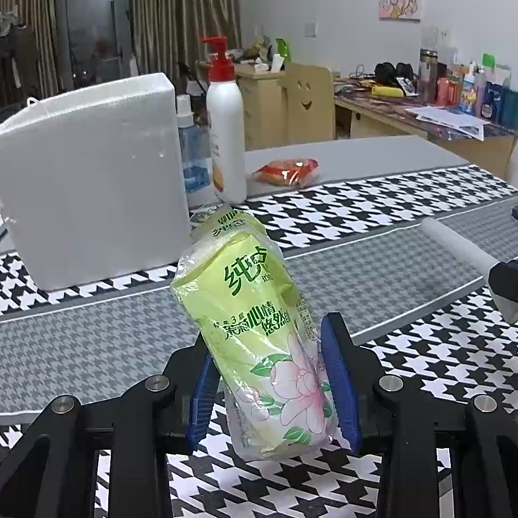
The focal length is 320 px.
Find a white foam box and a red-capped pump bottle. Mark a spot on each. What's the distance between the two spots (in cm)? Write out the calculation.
White foam box: pixel (86, 177), depth ≈ 22.4 cm
Red-capped pump bottle: pixel (226, 135), depth ≈ 34.8 cm
Difference across the image ≈ 11.7 cm
Depth difference = 34.8 − 22.4 = 12.4 cm
Total distance = √(difference across the image² + depth difference²) = √(11.7² + 12.4²) = 17.0 cm
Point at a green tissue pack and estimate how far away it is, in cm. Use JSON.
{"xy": [257, 330], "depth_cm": 9.3}
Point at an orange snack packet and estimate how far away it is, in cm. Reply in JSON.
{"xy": [286, 169], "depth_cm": 43.1}
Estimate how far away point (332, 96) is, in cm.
104.0
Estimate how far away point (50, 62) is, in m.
2.544
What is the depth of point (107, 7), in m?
2.642
